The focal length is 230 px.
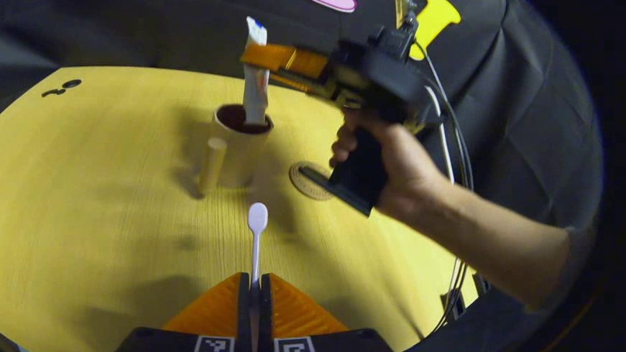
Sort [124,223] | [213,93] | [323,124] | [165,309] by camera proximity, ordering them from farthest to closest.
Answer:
1. [323,124]
2. [213,93]
3. [124,223]
4. [165,309]

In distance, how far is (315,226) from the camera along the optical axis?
0.327 m

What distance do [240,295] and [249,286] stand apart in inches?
0.77

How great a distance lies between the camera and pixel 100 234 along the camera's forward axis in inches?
6.52

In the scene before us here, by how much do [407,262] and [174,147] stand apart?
447 millimetres

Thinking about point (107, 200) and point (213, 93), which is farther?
point (213, 93)

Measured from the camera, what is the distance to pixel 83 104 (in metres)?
0.263

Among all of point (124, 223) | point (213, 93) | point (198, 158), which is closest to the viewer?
point (124, 223)

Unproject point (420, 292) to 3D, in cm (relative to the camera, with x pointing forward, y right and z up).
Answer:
(32.1, 20.2, -21.9)

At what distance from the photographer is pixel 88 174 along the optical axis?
19.8cm

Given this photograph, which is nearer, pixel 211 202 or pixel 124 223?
pixel 124 223

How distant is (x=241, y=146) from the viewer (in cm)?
25.6

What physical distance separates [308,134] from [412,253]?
35.4cm

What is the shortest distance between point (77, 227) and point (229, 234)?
194 millimetres

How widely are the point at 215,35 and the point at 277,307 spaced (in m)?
0.610

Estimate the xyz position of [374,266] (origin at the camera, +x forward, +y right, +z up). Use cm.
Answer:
(32.0, 10.0, -15.2)

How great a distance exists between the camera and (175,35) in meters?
0.388

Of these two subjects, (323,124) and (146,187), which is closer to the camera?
(146,187)

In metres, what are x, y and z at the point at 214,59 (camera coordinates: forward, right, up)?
(0.493, -0.238, 0.352)

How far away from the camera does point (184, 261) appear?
0.665 ft

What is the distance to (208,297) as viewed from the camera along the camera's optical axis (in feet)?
0.319

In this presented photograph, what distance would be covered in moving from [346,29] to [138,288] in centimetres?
72.7

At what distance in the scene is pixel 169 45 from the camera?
0.407 m
